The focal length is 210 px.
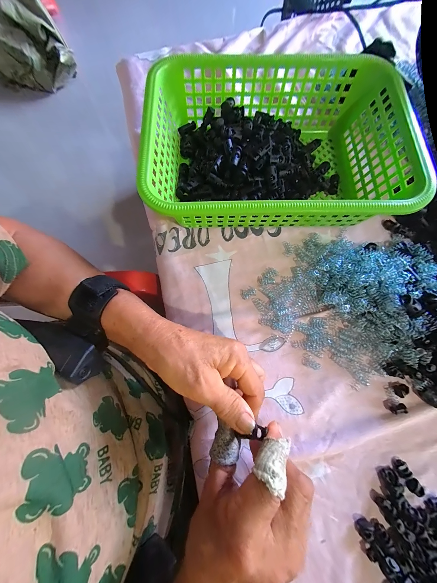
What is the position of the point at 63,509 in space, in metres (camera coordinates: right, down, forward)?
(-0.101, 0.141, 0.136)

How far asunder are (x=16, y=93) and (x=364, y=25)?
112.6 centimetres

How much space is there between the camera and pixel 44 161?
1079 millimetres

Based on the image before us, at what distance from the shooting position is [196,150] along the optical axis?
0.283 m

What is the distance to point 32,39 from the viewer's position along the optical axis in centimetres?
59.7

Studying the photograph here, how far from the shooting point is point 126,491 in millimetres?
182

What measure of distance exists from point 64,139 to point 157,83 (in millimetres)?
1128

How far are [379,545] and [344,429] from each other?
0.094 m

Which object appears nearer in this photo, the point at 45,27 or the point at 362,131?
the point at 362,131

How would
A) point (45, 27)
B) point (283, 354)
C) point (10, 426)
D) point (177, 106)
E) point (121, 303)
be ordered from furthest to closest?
point (45, 27) → point (177, 106) → point (283, 354) → point (121, 303) → point (10, 426)

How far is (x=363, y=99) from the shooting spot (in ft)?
0.926

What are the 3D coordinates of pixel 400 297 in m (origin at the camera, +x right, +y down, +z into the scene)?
(0.196, 0.006, 0.230)

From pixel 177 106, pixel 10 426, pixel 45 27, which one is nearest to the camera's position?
pixel 10 426

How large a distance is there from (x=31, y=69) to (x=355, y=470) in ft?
4.156

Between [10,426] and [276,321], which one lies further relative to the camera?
[276,321]

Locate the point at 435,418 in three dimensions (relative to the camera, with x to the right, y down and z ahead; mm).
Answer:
(233, 136, 231)

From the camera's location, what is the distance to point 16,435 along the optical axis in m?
0.130

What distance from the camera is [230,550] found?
0.427ft

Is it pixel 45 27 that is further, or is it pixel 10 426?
pixel 45 27

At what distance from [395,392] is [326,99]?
0.383 meters

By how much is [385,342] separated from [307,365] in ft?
0.299

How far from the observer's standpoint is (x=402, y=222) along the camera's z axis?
28.4 centimetres

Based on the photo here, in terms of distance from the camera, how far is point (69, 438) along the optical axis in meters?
0.162
